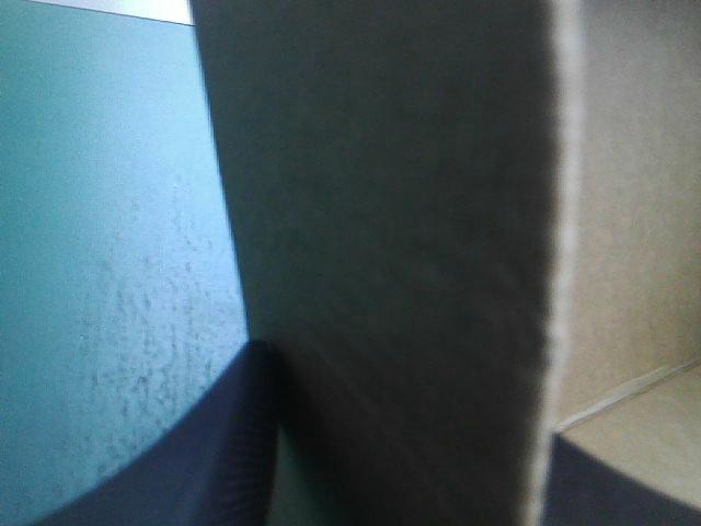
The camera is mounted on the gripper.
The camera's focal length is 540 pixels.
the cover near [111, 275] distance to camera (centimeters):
37.1
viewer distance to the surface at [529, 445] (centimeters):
7.5
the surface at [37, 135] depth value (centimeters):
40.7
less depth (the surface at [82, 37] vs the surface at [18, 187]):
surface at [18, 187]
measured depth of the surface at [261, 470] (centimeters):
9.8
